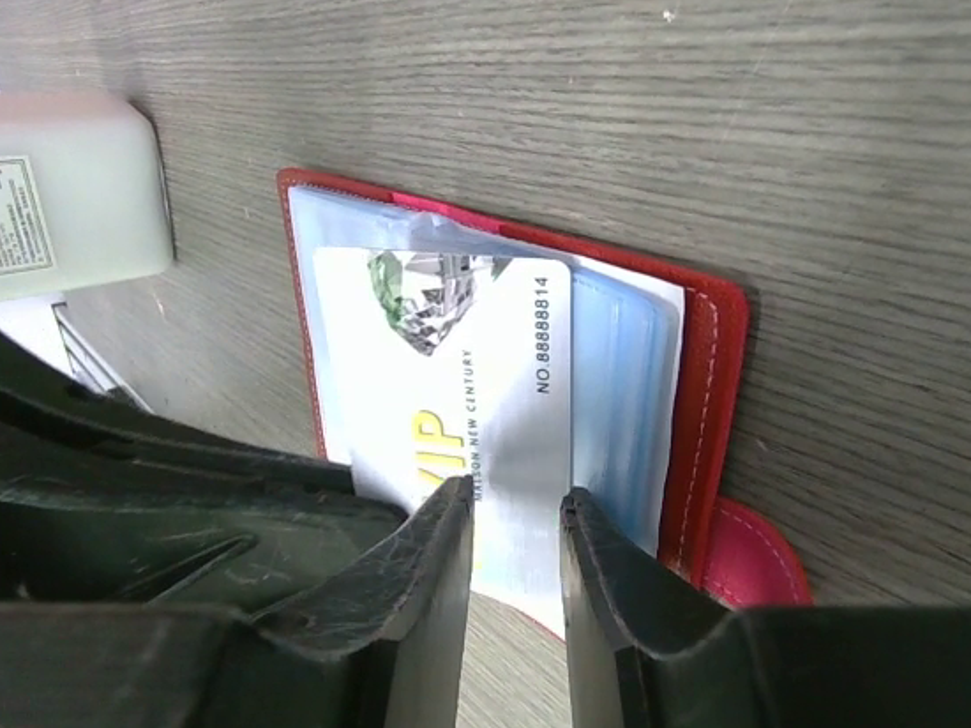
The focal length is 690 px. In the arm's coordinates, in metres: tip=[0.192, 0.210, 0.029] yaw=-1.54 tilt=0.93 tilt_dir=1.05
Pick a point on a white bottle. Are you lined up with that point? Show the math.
White bottle: pixel (62, 202)
Going straight down, the gripper lands at: (532, 487)
Offset right in the picture ≈ -0.251 m
Offset up in the picture ≈ 0.037 m
Picture right, in the arm's axes = (cos(yaw), sin(yaw)) = (cos(-1.54), sin(-1.54)) = (0.031, -1.000)
Picture up, in the arm's axes = (-sin(yaw), cos(yaw)) = (1.000, 0.031)
Move = offset right * picture right + offset up * picture up = -0.251 * (0.031, -1.000) + 0.037 * (1.000, 0.031) = (0.029, 0.252) m
Goal = tip + move = (0.192, 0.210) + (0.029, 0.252) = (0.221, 0.462) m
Length of the move = sqrt(0.029^2 + 0.252^2) = 0.254 m
Lined up (within 0.02 m)? 0.254 >= 0.02, so no
